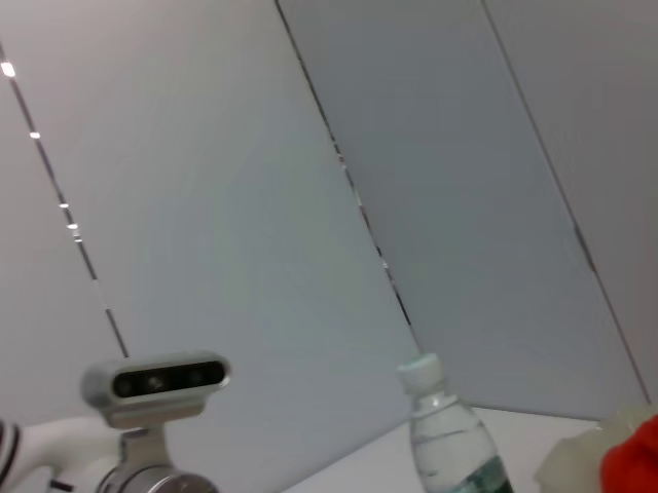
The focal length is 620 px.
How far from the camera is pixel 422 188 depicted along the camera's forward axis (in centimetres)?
81.5

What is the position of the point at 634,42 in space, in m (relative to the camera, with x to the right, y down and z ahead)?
(0.233, -0.160, 0.490)

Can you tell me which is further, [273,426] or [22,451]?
[273,426]

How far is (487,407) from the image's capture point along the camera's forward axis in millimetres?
861

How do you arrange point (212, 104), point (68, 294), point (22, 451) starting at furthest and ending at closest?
point (212, 104) > point (68, 294) > point (22, 451)

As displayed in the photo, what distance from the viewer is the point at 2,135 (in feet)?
2.579

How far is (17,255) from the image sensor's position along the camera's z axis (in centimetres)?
77.1

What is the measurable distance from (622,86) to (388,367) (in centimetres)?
55.7

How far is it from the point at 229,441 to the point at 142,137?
1.406 ft

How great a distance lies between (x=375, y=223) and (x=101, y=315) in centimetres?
41.3

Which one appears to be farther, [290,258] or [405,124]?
[290,258]

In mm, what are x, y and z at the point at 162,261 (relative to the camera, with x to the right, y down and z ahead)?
(-233, 18, 839)

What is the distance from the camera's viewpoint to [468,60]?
0.659 m

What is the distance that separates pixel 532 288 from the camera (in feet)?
2.283

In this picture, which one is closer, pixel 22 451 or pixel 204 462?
pixel 22 451

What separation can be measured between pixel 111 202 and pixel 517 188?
0.514 meters

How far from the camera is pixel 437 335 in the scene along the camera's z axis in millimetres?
913

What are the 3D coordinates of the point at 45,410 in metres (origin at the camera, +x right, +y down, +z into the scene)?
(-0.350, 0.196, 0.757)

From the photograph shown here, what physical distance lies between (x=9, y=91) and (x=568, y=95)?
0.669 meters

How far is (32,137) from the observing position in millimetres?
800

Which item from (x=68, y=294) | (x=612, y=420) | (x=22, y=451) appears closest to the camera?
(x=22, y=451)

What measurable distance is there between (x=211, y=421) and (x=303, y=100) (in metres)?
0.493

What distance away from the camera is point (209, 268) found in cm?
86.3
